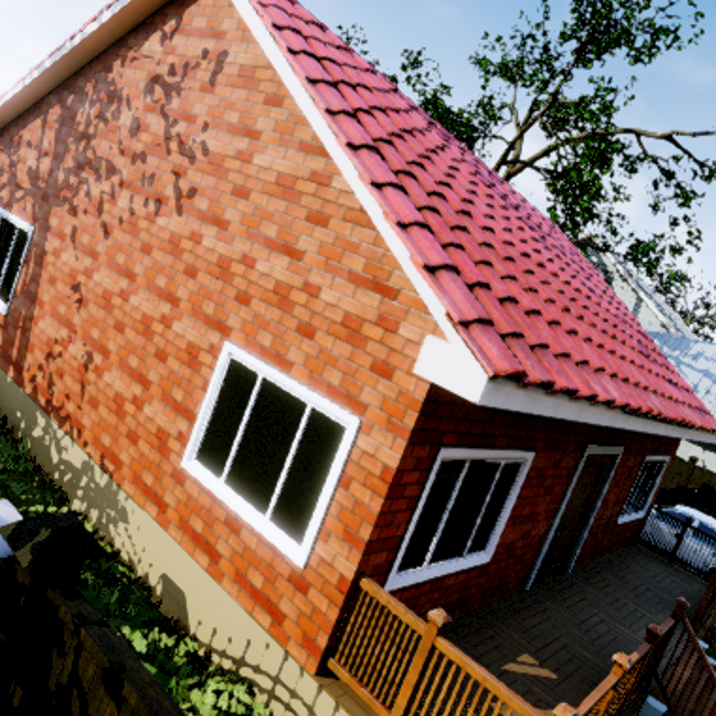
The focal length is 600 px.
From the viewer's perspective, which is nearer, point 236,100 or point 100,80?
point 236,100

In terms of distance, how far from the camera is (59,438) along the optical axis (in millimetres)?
8339

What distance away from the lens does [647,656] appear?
5.53m

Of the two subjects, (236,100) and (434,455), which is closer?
(434,455)

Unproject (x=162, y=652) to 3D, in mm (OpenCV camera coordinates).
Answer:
(-1729, 2686, 5732)

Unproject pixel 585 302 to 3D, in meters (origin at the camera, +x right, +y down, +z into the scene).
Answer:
(3.47, -0.84, 8.78)

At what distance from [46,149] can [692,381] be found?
68.4ft

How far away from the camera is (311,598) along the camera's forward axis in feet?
17.1

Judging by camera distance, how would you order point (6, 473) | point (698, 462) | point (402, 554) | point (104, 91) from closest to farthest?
point (402, 554) < point (6, 473) < point (104, 91) < point (698, 462)

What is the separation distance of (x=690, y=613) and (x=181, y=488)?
847cm

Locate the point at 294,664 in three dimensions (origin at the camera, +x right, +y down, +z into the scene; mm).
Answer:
(-509, 2614, 5216)

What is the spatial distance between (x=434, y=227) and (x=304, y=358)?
5.54ft

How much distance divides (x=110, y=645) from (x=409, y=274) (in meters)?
3.12

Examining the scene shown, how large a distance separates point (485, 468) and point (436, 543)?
89 cm

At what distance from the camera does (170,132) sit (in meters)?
7.70

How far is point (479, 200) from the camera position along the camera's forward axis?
7.87 m

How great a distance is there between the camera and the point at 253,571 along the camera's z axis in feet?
18.7

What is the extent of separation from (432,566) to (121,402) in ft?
13.6

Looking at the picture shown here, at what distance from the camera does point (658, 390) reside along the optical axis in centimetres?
868

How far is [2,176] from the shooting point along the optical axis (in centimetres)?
1075

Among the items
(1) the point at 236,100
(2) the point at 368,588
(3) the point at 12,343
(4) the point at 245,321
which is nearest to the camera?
(2) the point at 368,588

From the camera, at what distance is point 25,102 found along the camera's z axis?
10307 millimetres
